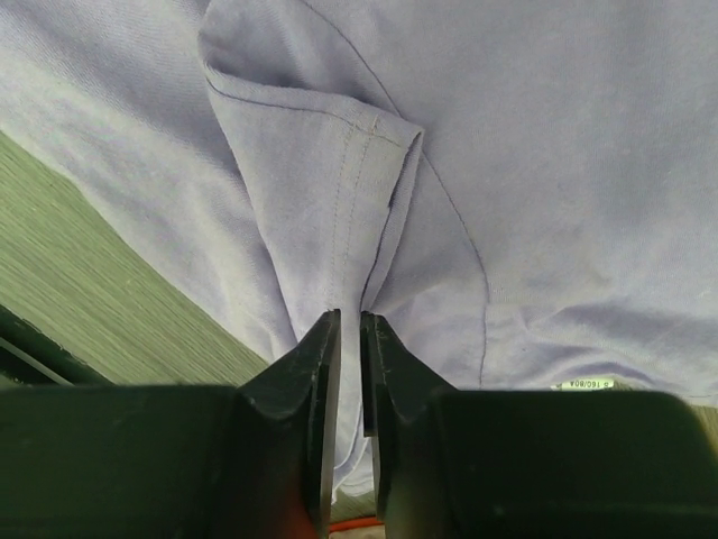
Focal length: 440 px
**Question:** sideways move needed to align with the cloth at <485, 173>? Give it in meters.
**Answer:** right 0.047 meters

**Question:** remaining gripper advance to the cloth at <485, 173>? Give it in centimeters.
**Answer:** approx. 4.3 centimeters

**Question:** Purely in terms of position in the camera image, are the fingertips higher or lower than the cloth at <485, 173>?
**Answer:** lower

